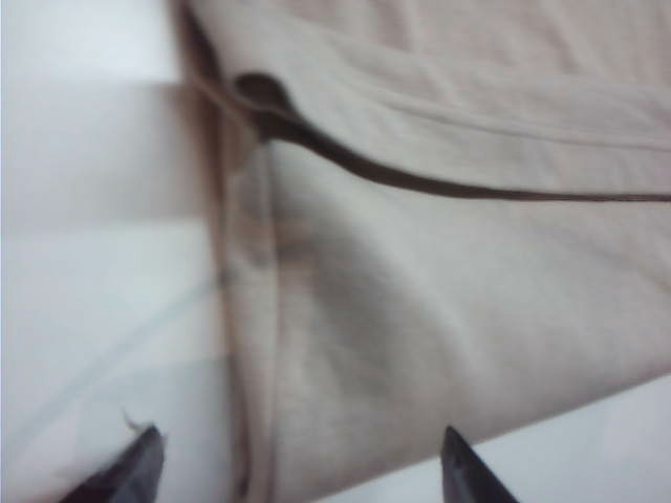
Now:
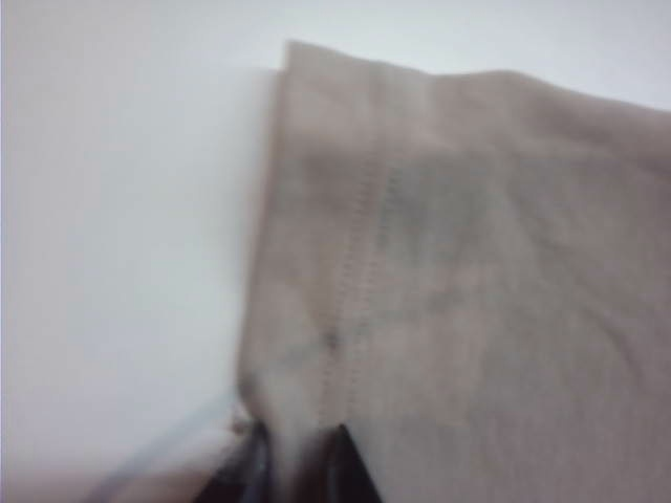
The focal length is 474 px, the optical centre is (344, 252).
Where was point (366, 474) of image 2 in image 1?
on the gripper
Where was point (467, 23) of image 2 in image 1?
out of view
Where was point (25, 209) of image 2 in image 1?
out of view
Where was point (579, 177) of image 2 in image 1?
out of view
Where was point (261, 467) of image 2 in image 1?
on the gripper
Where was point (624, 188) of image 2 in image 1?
out of view
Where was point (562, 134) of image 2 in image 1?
out of view
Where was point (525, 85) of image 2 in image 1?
out of view
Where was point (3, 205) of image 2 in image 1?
out of view
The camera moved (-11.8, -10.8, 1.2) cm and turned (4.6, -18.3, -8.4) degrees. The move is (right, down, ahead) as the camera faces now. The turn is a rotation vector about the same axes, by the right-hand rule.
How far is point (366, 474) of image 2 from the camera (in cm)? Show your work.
Same point in image 1: it moves with the camera, so can't triangulate
Estimated depth ≈ 8.2 cm
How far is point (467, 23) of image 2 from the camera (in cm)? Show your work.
Same point in image 1: out of view, so can't triangulate
Estimated depth ≈ 12.1 cm
